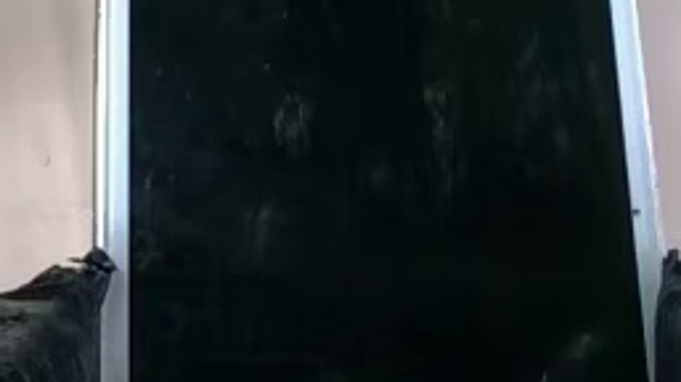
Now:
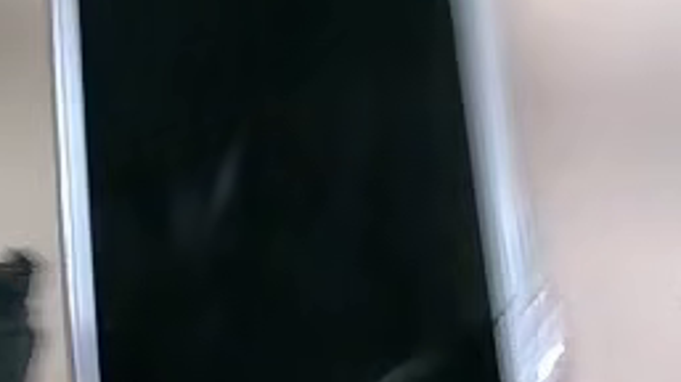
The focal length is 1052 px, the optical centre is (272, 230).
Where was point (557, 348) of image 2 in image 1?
moved
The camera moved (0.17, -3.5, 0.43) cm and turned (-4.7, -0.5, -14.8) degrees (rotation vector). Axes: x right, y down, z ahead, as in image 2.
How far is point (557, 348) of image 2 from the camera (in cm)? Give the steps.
In image 1: it moved, so can't triangulate
Depth by eye ≈ 14.4 cm
